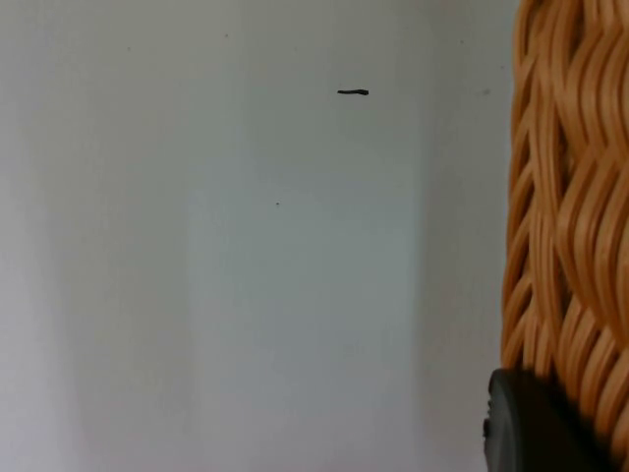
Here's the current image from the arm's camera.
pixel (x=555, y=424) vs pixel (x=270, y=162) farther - Pixel (x=270, y=162).
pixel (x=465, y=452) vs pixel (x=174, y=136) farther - Pixel (x=465, y=452).
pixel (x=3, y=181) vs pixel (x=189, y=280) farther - Pixel (x=189, y=280).
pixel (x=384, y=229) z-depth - 27.8 centimeters.
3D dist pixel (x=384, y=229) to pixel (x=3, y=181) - 15.6 centimeters.
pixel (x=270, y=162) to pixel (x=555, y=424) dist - 16.1 centimeters.
